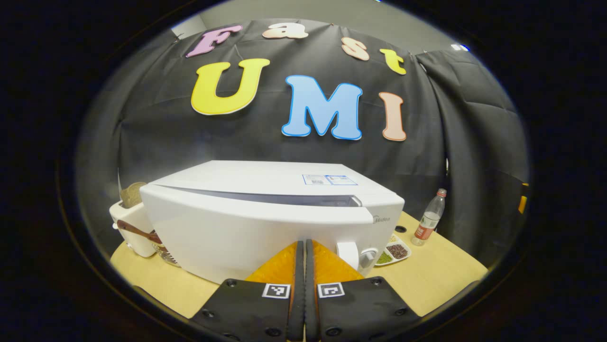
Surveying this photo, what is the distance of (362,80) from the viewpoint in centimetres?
59.9

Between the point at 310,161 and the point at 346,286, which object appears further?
the point at 310,161

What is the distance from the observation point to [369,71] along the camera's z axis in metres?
0.594

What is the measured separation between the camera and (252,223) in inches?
5.46

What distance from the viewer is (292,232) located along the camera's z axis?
14.3cm

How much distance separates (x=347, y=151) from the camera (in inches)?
25.98

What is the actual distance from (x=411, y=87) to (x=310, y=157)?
897mm

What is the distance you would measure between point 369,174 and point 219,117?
0.734 meters

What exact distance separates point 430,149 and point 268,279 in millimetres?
1068

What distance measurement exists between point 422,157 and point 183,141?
126.0 centimetres

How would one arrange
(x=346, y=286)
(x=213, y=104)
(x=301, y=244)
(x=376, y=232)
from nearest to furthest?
(x=346, y=286) < (x=301, y=244) < (x=376, y=232) < (x=213, y=104)

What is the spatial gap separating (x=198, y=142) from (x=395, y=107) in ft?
3.279

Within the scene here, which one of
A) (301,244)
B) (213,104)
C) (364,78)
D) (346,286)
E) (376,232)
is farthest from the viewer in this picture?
(364,78)

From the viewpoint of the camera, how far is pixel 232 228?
0.460ft

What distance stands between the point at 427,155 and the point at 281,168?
898 millimetres

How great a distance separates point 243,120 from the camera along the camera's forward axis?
0.547 metres

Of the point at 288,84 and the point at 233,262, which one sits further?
the point at 288,84

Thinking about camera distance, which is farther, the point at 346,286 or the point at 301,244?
the point at 301,244

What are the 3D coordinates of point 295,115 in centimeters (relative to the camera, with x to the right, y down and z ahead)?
(-3.4, -28.4, 59.3)

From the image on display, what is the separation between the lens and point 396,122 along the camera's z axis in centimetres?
66.7

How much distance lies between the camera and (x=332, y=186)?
0.230 metres

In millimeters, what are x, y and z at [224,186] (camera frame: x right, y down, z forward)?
(-115, 20, 198)

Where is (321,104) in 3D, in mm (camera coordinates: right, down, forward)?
(79, -347, 597)
